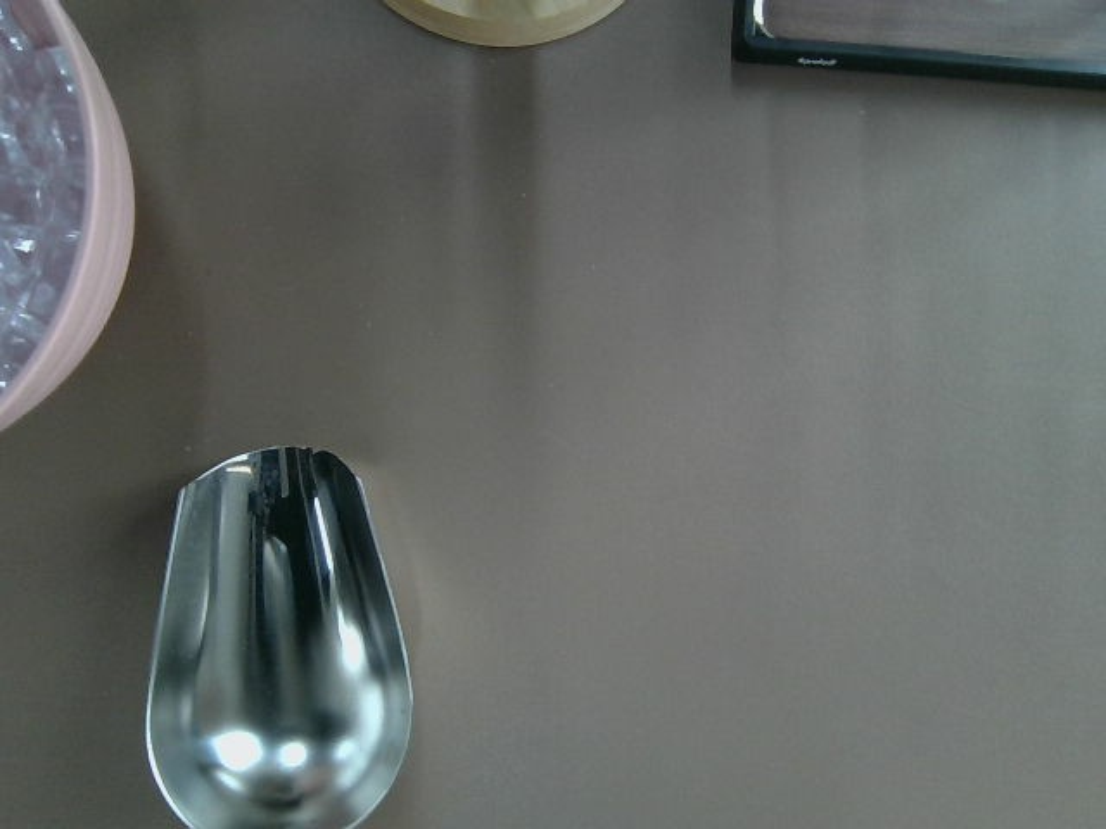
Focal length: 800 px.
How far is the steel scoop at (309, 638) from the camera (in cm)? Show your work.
True size ≈ 9.0 cm
Edge pixels: (154, 638), (403, 638)
Size in the image = 403 - 154 = 249 px
Distance = focal length × true size / size in the image = 800 × 9.0 / 249 = 28.9 cm
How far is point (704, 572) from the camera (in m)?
0.336
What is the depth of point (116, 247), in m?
0.248
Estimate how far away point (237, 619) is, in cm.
29.9
